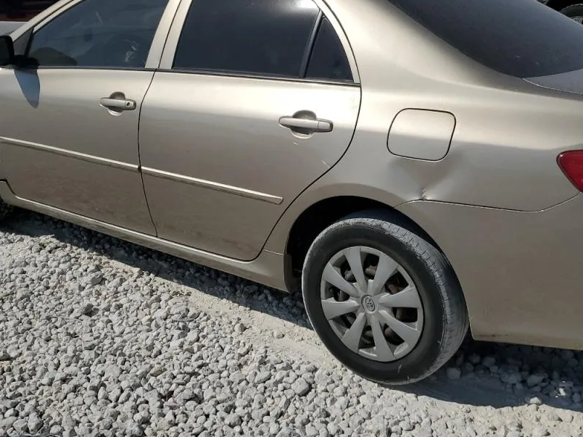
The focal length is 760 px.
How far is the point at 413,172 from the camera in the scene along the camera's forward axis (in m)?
2.77

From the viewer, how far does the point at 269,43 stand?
3280 mm

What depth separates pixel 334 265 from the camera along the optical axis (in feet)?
10.2

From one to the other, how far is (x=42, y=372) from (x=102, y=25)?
1816 mm

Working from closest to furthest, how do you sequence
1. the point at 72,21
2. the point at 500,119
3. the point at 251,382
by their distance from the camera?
the point at 500,119 < the point at 251,382 < the point at 72,21

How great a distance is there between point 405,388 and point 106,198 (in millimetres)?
1817

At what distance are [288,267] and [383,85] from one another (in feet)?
3.08

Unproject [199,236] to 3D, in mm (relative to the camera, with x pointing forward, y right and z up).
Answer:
(3602, -437, -85)

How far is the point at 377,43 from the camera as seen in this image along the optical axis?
9.68 feet

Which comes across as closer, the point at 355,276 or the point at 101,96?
the point at 355,276

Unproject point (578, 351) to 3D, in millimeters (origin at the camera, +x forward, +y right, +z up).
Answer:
(3360, 1274, -592)

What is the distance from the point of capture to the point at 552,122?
2.53m

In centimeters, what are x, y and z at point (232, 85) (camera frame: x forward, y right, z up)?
(333, -26, 59)

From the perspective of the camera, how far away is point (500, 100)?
2.64 m

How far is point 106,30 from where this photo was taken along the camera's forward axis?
3977 millimetres

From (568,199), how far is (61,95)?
265 centimetres

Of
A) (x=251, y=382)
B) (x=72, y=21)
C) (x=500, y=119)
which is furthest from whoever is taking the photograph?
(x=72, y=21)

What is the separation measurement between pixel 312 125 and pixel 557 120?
946 mm

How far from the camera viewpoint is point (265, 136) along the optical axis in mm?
3147

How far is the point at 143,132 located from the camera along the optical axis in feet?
11.8

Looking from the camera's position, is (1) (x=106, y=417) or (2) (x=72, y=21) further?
(2) (x=72, y=21)

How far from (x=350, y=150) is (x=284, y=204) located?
1.40 ft
